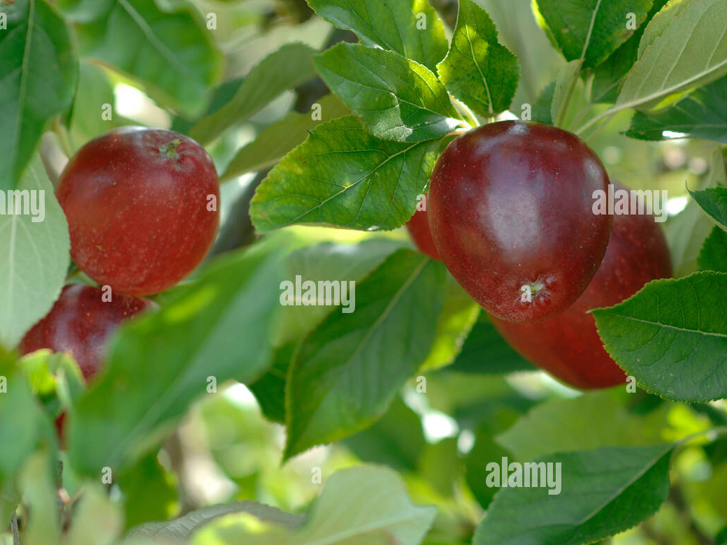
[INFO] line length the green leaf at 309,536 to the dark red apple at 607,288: 187 millimeters
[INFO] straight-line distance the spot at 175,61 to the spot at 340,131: 68 millimeters
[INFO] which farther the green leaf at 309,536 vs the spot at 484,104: The spot at 484,104
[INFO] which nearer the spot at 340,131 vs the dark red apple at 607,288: The spot at 340,131
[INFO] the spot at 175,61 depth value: 386 millimeters
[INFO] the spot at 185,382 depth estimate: 325 millimeters
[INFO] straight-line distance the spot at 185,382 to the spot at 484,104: 176 millimeters
